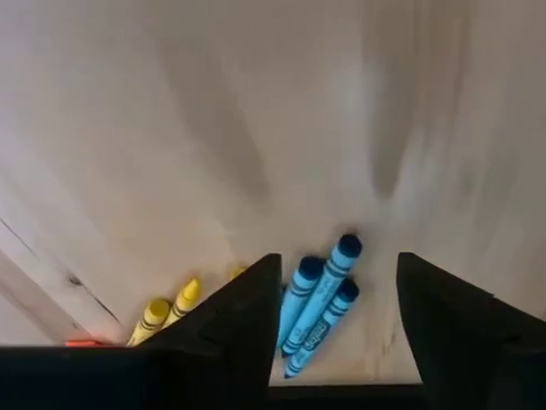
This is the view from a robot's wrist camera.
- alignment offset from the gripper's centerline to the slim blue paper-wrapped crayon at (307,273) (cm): 1 left, 1 down
